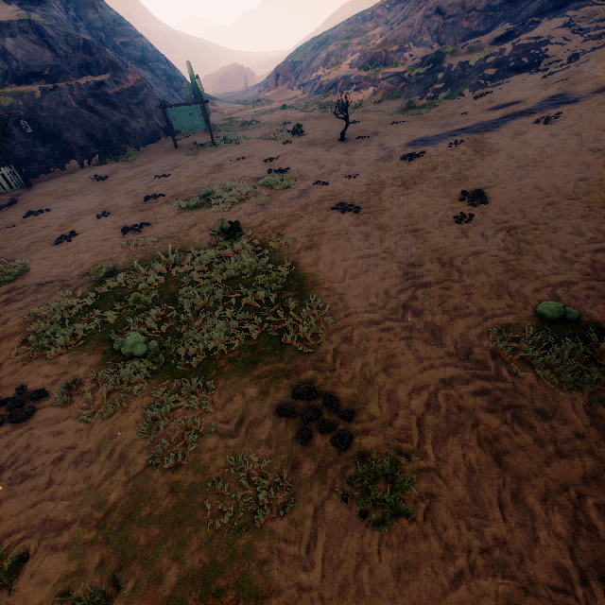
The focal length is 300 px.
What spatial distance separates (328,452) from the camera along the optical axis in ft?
10.2

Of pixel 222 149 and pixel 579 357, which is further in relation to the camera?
pixel 222 149

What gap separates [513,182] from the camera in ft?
24.7

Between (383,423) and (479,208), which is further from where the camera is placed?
(479,208)

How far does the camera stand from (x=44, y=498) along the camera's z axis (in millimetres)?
3129

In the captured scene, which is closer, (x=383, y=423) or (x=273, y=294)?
(x=383, y=423)

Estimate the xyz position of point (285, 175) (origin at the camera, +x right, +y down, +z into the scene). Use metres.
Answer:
(-0.60, -4.38, 10.42)

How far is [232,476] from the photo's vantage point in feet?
9.98

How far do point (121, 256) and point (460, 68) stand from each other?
2168 centimetres

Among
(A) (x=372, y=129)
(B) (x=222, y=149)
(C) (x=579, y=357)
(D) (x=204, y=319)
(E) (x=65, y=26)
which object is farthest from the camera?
(E) (x=65, y=26)

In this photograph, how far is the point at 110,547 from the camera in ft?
8.86

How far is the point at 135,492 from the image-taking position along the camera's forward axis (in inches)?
120

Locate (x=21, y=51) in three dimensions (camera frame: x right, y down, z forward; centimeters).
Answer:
(-1586, -1416, 1706)

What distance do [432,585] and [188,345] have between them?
3.83 meters

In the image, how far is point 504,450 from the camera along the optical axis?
2.94 m

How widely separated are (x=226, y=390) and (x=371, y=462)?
194cm

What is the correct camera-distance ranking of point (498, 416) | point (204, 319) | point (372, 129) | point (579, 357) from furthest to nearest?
point (372, 129)
point (204, 319)
point (579, 357)
point (498, 416)

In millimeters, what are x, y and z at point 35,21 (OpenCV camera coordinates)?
(-16263, -17127, 18422)

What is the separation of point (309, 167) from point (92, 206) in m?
7.87

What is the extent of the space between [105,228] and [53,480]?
753 cm

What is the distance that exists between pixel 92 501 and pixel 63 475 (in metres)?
0.55

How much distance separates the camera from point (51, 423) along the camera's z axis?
385cm

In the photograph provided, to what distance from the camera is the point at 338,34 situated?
138 ft
